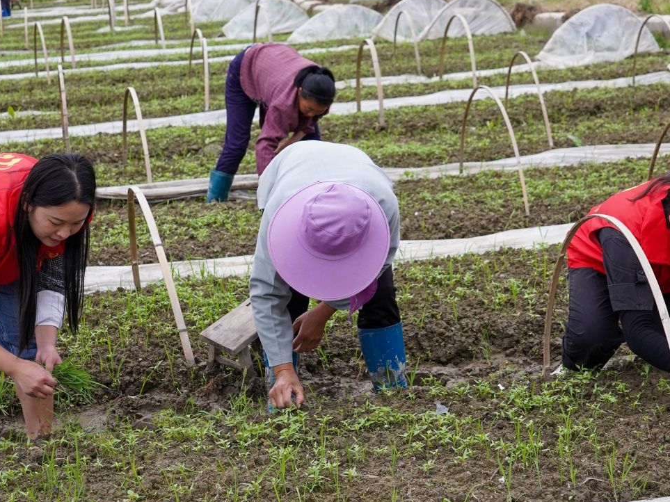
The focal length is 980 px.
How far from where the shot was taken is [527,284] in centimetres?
467

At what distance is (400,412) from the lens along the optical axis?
339 cm

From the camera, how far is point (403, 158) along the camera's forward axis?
23.1ft

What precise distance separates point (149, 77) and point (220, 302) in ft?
22.7

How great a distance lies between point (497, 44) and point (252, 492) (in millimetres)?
10225

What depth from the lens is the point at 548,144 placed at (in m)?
7.25

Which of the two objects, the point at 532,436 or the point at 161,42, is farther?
the point at 161,42

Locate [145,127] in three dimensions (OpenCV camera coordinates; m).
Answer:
(-1.70, -1.11, 8.72)

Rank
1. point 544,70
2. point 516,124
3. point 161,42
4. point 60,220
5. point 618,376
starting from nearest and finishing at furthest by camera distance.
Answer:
1. point 60,220
2. point 618,376
3. point 516,124
4. point 544,70
5. point 161,42

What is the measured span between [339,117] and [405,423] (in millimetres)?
5501

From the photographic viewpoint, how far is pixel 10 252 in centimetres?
299

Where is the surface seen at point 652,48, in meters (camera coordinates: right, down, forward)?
(3.55, -2.27, 11.15)

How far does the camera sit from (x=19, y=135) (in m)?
8.44

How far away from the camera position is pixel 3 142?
811 centimetres

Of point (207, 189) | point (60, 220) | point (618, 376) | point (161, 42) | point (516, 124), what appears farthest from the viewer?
point (161, 42)

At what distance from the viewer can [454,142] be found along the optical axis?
7448mm

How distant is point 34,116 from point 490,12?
715 centimetres

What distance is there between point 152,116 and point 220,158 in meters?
3.12

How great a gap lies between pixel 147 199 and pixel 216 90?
374 cm

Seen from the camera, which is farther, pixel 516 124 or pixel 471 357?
pixel 516 124

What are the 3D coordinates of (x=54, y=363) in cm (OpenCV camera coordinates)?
(-89, 36, 309)

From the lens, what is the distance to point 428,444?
126 inches

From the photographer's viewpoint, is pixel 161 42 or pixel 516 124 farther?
pixel 161 42
